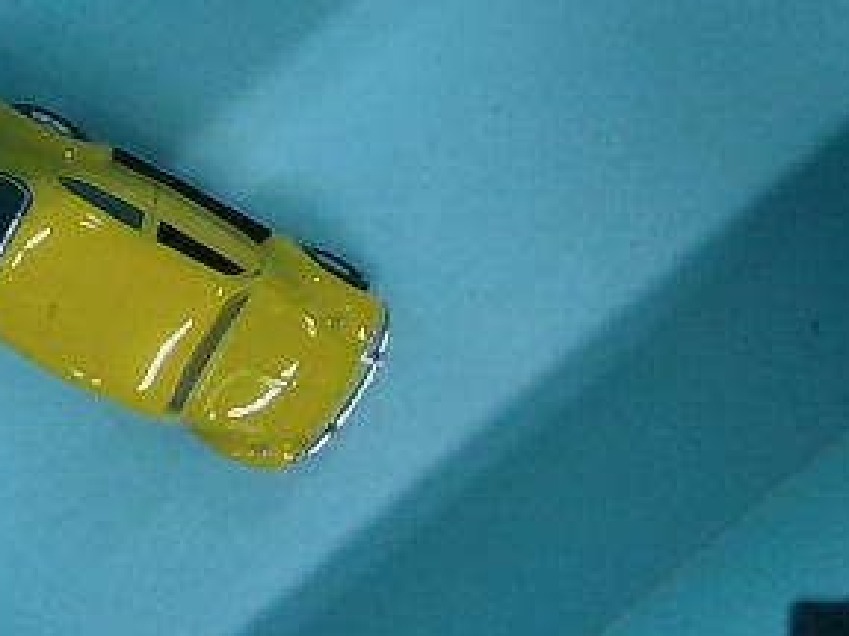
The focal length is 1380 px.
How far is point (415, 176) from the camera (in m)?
0.311
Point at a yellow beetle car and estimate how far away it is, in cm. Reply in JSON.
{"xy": [45, 238], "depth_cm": 27.1}
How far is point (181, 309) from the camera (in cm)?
27.9
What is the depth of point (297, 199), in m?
0.311
